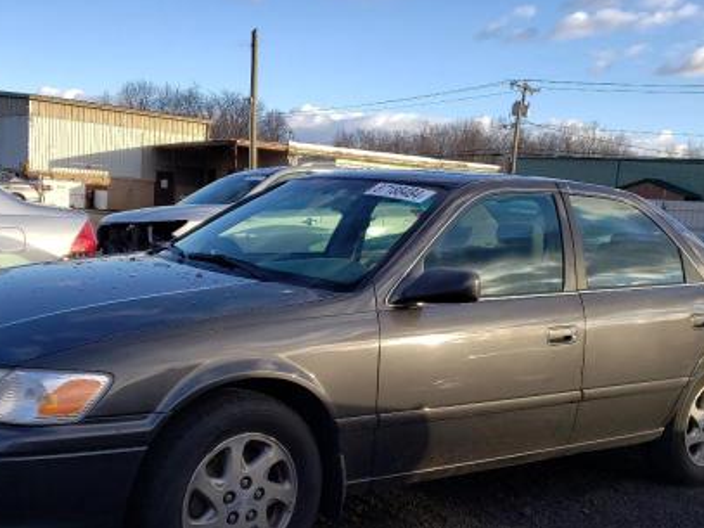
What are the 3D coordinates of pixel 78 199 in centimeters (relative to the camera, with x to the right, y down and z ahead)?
(-1017, -238, 3142)

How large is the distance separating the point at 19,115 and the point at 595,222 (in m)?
34.1

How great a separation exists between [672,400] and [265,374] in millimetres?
2433

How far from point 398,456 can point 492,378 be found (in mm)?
534

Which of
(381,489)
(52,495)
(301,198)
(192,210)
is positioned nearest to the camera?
(52,495)

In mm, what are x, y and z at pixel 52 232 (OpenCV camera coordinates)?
(-2091, -218, 5877)

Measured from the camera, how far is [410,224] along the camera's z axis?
362 centimetres

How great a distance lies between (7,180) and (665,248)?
83.1ft

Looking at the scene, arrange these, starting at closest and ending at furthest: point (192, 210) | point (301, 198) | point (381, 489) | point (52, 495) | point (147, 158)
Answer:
point (52, 495) < point (381, 489) < point (301, 198) < point (192, 210) < point (147, 158)

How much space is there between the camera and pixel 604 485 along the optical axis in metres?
4.54

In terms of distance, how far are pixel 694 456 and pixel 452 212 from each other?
2.08 metres

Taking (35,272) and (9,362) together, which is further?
(35,272)

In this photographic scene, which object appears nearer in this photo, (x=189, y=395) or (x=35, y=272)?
(x=189, y=395)

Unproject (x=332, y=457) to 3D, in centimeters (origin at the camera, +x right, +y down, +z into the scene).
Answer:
(-7, 72, 315)

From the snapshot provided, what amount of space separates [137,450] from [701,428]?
3197 mm

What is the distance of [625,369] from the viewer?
4.09 metres

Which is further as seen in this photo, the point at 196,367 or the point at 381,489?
the point at 381,489

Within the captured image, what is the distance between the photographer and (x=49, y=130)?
115ft

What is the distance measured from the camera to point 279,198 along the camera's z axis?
433 cm

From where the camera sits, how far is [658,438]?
446 centimetres

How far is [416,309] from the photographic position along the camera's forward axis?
3.36 metres

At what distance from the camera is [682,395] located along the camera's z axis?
4416 millimetres

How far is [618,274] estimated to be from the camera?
4229 millimetres
